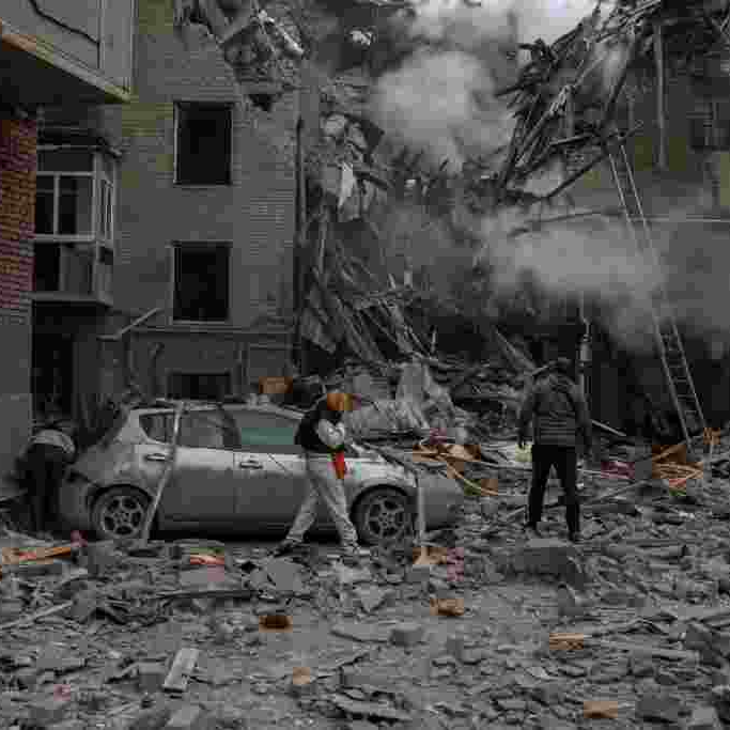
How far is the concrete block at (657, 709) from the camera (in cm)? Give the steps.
Endpoints: (636, 703), (685, 711)
Real span ≈ 24.7 cm
Span in pixels = √((685 - 636)² + (711 - 703)²) = 50 px
Focal length ≈ 880 px
Distance from the camera = focal length × real span / span in pixels = 880 × 24.7 / 50 = 434.7 cm
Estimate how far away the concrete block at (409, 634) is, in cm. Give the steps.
Endpoints: (390, 635), (423, 635)
Real span ≈ 21.5 cm
Span in pixels = 423 - 390 = 33 px
Distance from the camera = focal length × real span / span in pixels = 880 × 21.5 / 33 = 573.3 cm
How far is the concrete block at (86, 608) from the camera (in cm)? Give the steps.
Endpoints: (90, 590), (78, 621)
Real span ≈ 23.4 cm
Span in pixels = √((90 - 78)² + (621 - 590)²) = 33 px
Distance from the camera = focal length × real span / span in pixels = 880 × 23.4 / 33 = 624.0 cm
